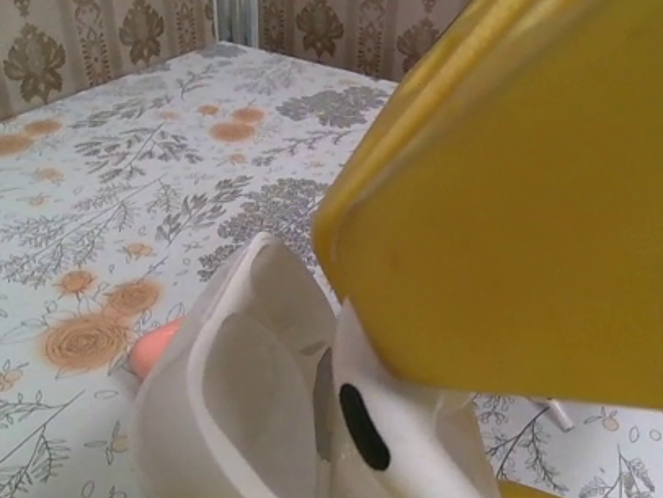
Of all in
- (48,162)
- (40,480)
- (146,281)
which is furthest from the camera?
(48,162)

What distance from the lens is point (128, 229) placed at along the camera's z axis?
1.465 feet

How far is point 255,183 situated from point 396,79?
35.2 centimetres

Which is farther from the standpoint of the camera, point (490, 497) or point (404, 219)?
point (490, 497)

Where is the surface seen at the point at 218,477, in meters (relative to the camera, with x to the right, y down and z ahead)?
(-0.010, 0.020, 0.055)

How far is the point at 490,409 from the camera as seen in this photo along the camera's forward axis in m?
0.318

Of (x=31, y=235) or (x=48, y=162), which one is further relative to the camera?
(x=48, y=162)

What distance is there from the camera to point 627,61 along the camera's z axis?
0.033m

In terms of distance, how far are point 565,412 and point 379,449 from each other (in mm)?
295

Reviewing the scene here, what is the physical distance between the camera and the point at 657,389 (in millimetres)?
40

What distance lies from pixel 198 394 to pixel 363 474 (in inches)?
0.80

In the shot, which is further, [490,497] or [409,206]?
[490,497]

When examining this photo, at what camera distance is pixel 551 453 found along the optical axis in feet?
0.967

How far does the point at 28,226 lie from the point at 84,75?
301mm

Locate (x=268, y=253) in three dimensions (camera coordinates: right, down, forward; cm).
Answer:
(-0.9, 0.1, 9.5)

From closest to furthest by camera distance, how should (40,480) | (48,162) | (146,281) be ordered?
(40,480) < (146,281) < (48,162)

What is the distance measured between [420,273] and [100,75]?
73.5 cm

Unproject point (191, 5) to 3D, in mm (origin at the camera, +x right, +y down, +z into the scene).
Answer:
(-167, -294, 801)

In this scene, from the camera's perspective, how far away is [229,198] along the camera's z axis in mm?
489

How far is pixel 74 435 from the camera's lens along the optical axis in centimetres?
30.1

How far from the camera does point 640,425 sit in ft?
1.014

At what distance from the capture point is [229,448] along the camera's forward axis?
5.6cm

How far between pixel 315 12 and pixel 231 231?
45.7cm
